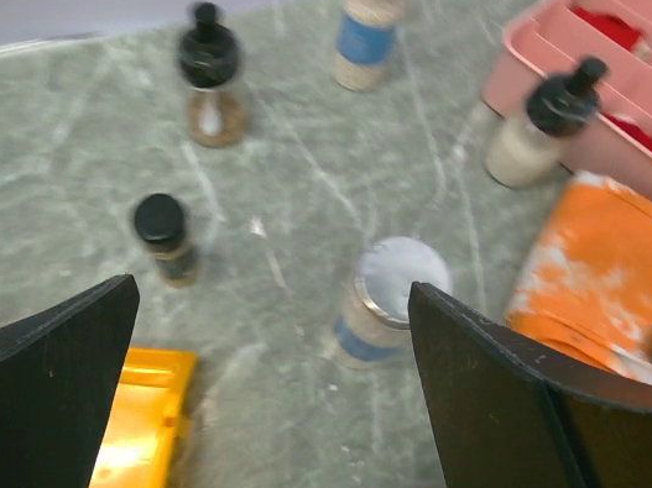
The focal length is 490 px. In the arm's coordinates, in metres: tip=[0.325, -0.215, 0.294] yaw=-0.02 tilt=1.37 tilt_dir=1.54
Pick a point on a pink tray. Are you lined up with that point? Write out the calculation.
Pink tray: pixel (516, 57)
Going straight down, the gripper lands at: (255, 412)
Gap right in the image ≈ 0.236 m
Gap up in the image ≈ 0.321 m
Image right, in the arm's axes = (cos(yaw), sin(yaw)) = (cos(-0.02), sin(-0.02)) = (1.000, -0.020)
Image up, in the arm's axes = (-sin(yaw), cos(yaw)) = (0.020, 1.000)
Move = gap right · image right + gap up · image up = 0.236 · (1.000, -0.020) + 0.321 · (0.020, 1.000) = (0.242, 0.316) m
Target = tip + move = (0.325, -0.215) + (0.242, 0.316) = (0.567, 0.101) m
Distance to move = √(0.242² + 0.316²) = 0.398 m
Lined up (within 0.02 m)? 0.398 ≥ 0.02, so no
